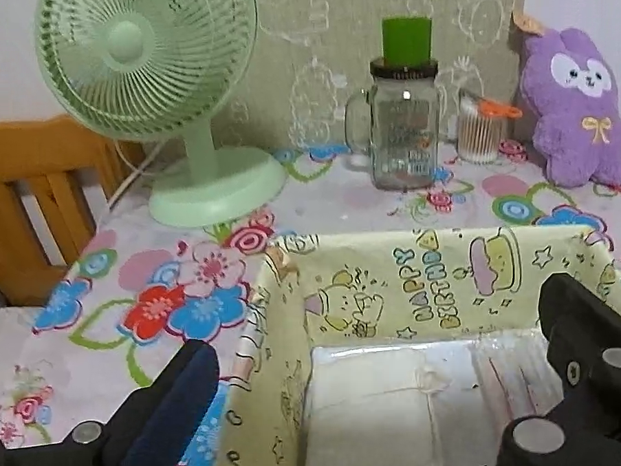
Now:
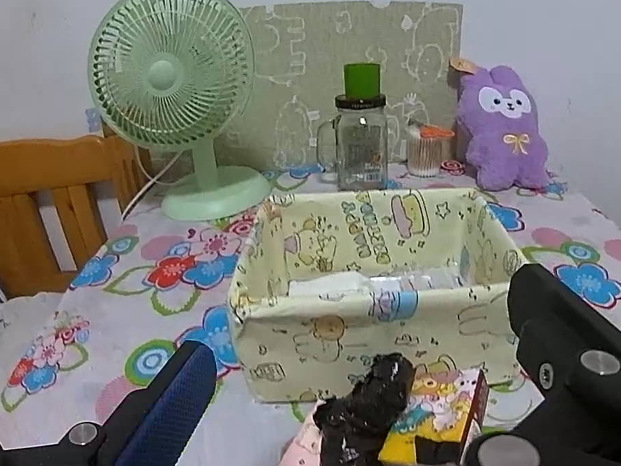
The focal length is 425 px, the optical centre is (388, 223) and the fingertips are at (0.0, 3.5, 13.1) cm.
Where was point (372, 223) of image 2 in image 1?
[438, 277]
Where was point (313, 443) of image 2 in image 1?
out of view
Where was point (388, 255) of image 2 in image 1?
[458, 317]
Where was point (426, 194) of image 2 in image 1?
[521, 233]
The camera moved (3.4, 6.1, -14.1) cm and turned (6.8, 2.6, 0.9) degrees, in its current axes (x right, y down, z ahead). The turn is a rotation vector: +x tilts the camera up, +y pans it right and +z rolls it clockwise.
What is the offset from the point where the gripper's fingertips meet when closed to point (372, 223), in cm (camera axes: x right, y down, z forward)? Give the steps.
Match in image 1: (438, 277)
Lens distortion: small
With the camera's turn undone = (438, 277) rotated by (-6.8, -2.6, -0.9) degrees = (421, 328)
Shift in y = 328 - 223 = 105 px
Pixels from centre = 328 - 223 = 105 px
Depth = (focal length * move down - pixels from centre * move ahead) / shift = (425 * 6.1 - 105 * (-14.1)) / 105 = (2592.5 - (-1480.5)) / 105 = 4073 / 105 = 38.8 cm
Right of the camera = (x - centre x) * depth / focal length = (372 - 388) * 38.8 / 425 = -1.5 cm
Down from the camera = (y - centre y) * depth / focal length = (223 - 223) * 38.8 / 425 = 0.0 cm
From the fingertips = (right, down, depth) - fingertips = (-1.5, 0.0, 38.8) - (0.0, 3.5, 13.1) = (-1.5, -3.5, 25.7) cm
If I closed now, would that point be between the fingertips? no
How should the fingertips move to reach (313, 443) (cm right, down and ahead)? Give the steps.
Match in image 1: out of view, so can't triangulate
Depth: about 24.6 cm
Right of the camera: about -4.9 cm
Down from the camera: about 14.3 cm
From the fingertips = (right, down, depth) - fingertips = (-4.9, 14.3, 24.6) - (0.0, 3.5, 13.1) = (-4.9, 10.8, 11.5) cm
If I closed now, would that point be between the fingertips? no
